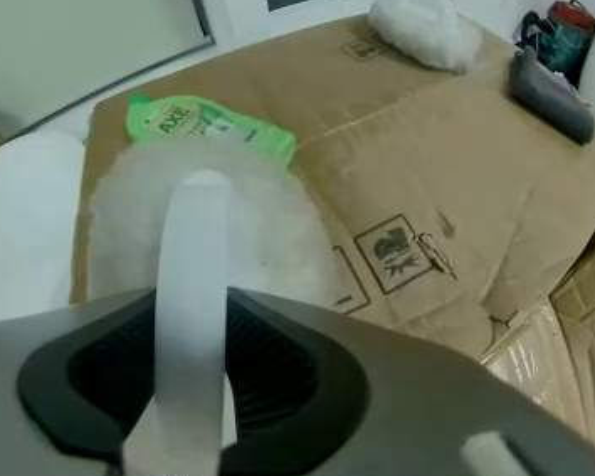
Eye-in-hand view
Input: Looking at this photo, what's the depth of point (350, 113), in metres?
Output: Roughly 0.284 m.
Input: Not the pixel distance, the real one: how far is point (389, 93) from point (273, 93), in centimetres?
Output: 14.8 cm
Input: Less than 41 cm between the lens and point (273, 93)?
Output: Yes.
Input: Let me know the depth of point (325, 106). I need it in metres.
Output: I'd estimate 0.289 m.
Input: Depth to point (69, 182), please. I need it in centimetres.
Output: 37.0 cm or so.
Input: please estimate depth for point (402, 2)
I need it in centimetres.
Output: Roughly 29.4 cm.
